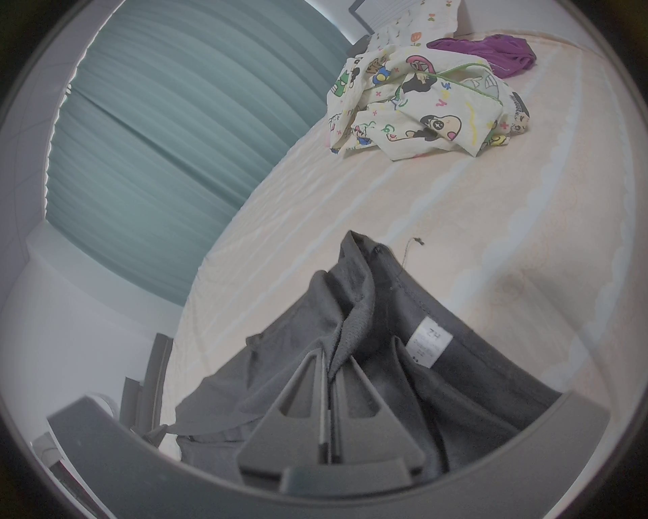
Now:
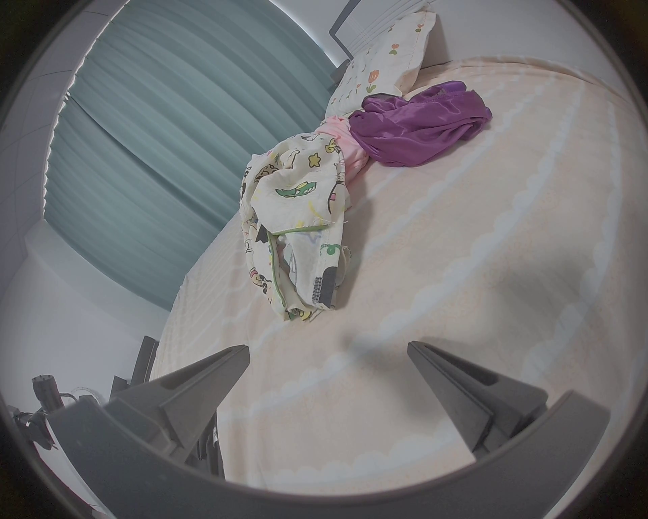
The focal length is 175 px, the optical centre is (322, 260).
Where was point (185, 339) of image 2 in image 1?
[224, 302]
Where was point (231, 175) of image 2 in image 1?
[249, 151]
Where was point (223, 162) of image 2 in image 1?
[241, 137]
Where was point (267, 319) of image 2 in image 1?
[433, 172]
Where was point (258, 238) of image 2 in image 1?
[408, 90]
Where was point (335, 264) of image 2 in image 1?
[514, 91]
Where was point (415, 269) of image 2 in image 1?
out of view
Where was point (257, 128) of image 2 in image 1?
[276, 102]
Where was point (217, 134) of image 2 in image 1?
[234, 110]
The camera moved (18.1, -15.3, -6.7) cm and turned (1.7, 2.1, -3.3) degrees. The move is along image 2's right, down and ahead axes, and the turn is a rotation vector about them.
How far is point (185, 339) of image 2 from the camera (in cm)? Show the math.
Match in image 1: (224, 302)
Lens distortion: too large to triangulate
Estimated depth ≈ 43.9 cm
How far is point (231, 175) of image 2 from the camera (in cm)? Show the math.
Match in image 1: (249, 151)
Lens distortion: too large to triangulate
Estimated depth ≈ 123.7 cm
